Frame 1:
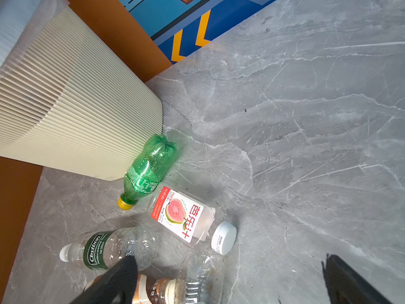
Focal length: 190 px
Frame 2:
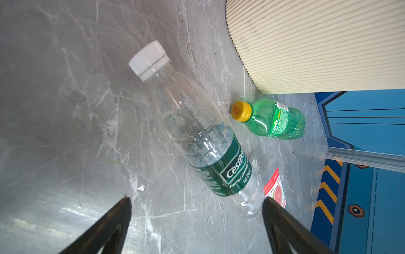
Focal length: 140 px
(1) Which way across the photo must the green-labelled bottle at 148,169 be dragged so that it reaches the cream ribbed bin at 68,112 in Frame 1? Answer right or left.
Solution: left
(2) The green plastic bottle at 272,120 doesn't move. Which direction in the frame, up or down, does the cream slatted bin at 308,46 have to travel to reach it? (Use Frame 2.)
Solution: down
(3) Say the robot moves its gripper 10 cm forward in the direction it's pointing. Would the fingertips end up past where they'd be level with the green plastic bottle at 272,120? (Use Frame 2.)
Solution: no
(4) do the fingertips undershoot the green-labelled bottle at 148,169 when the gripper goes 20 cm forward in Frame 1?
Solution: yes
